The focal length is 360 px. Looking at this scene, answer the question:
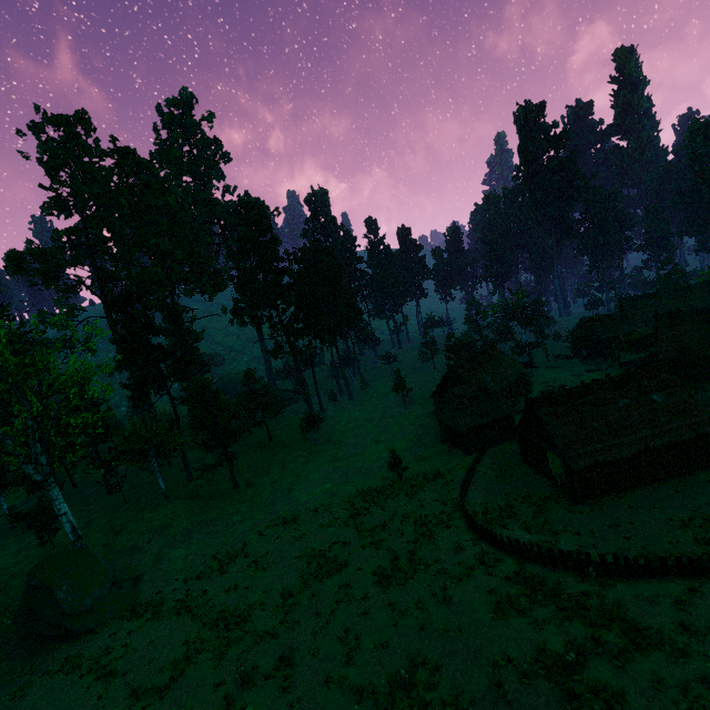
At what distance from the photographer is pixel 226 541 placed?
111 ft

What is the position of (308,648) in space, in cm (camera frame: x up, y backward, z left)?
(-1684, -2038, 264)

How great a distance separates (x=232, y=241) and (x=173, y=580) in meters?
43.8

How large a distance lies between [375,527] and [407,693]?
13.7 m

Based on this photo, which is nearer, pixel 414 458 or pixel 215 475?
pixel 414 458

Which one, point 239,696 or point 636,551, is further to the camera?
point 636,551

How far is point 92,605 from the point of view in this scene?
1079 inches

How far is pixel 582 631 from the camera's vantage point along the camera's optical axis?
15898mm

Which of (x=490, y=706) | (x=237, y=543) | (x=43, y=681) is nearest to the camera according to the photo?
(x=490, y=706)

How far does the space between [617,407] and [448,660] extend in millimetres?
23700

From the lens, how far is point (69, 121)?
174 ft

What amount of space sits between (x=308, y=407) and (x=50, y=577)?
34811 mm

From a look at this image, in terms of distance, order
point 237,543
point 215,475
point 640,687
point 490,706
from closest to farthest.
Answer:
point 640,687 → point 490,706 → point 237,543 → point 215,475

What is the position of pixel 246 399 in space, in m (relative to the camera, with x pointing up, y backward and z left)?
(-6.47, -51.16, 15.59)

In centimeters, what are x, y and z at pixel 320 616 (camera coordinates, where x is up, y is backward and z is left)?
(-1660, -2256, 222)

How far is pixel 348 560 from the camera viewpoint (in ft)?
89.1

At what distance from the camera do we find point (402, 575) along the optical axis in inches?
952

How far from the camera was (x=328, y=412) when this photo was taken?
63.5m

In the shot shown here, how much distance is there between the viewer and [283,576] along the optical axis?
27.5 m

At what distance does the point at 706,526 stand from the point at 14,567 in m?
57.0

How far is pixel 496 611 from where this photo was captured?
18.1 metres

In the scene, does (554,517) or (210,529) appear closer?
(554,517)

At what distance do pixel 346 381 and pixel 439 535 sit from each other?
43.4 metres
